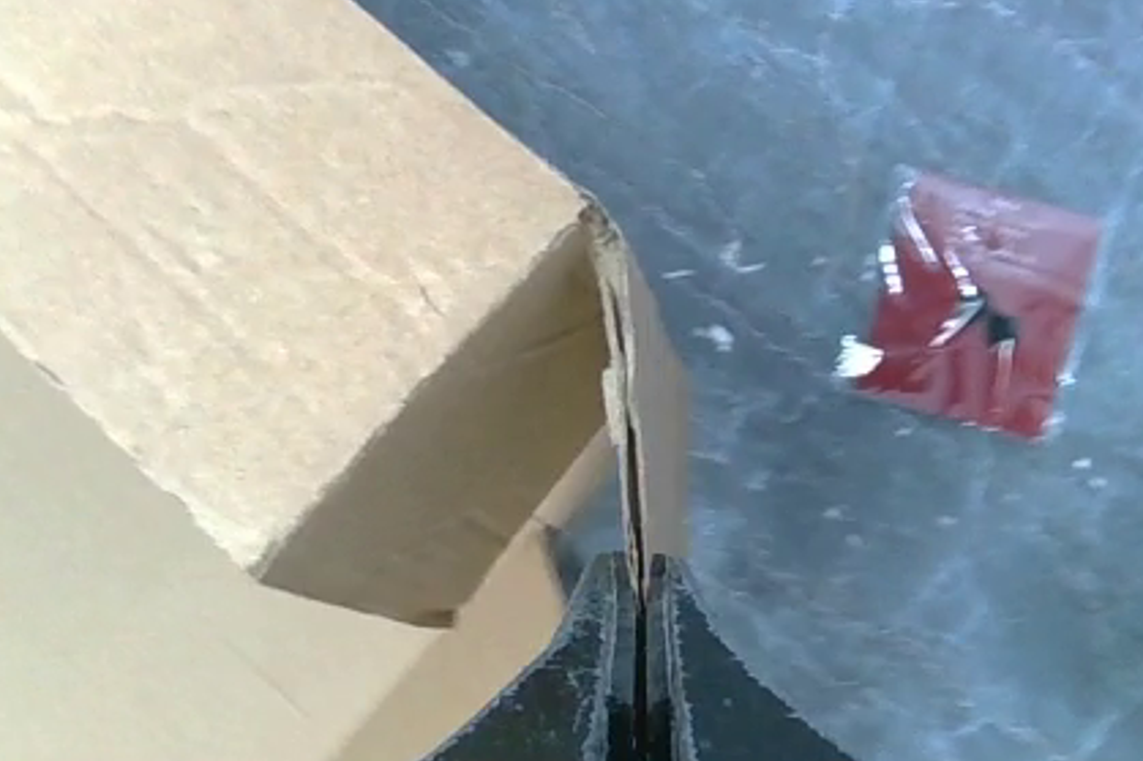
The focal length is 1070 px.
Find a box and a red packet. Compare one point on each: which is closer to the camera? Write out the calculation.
Box: pixel (336, 336), depth ≈ 13.4 cm
Red packet: pixel (983, 271), depth ≈ 32.1 cm
Comparison: 13.4 < 32.1
Answer: box
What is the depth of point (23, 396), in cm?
33.4
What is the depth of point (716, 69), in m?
0.325
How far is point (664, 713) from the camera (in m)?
0.094
